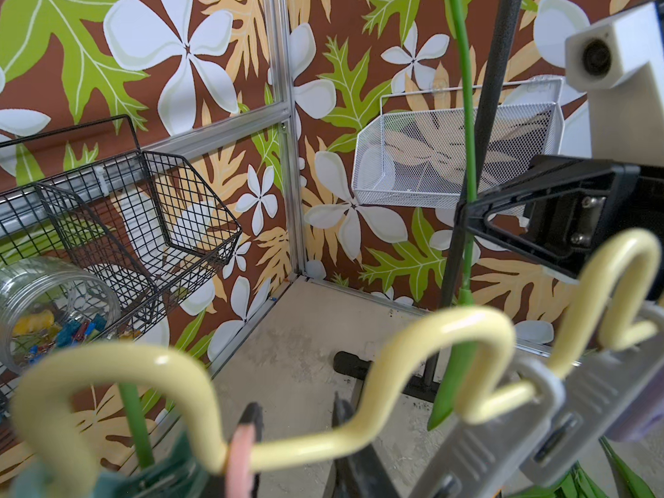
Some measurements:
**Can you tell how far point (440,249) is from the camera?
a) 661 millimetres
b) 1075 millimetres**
a

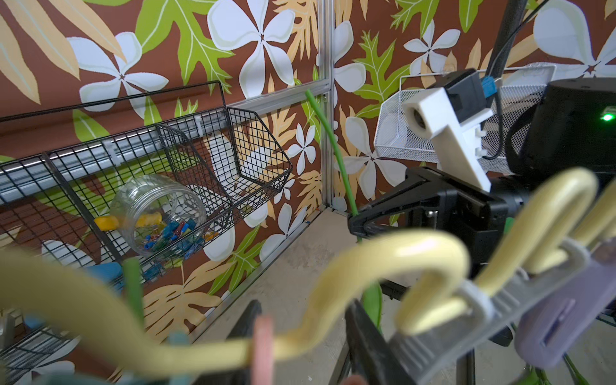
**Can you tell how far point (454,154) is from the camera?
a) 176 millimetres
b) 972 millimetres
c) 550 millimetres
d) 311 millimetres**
a

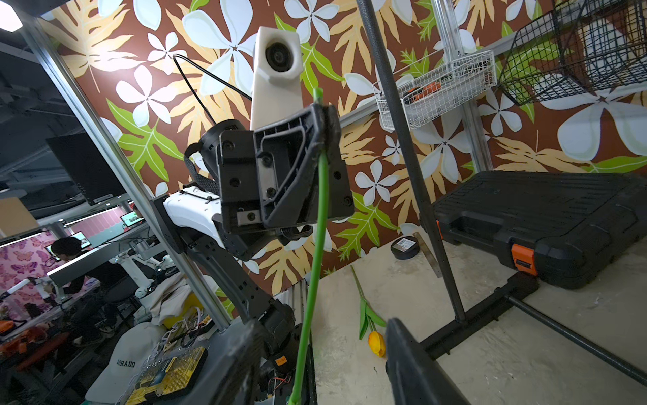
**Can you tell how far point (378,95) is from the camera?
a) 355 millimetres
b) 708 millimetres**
b

